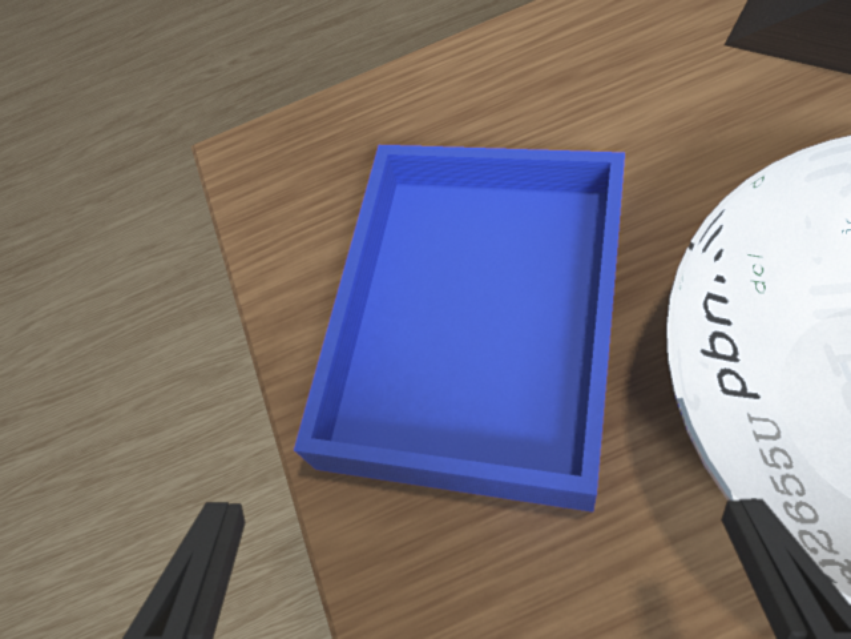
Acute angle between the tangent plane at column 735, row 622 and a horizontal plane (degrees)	0 degrees
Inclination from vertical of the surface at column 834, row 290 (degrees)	58 degrees
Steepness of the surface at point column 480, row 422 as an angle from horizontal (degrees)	0 degrees
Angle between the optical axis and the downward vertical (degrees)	29 degrees
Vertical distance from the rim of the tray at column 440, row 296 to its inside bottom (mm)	15 millimeters
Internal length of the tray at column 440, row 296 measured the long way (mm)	98 millimeters
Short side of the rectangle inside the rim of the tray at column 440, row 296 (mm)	71 millimeters
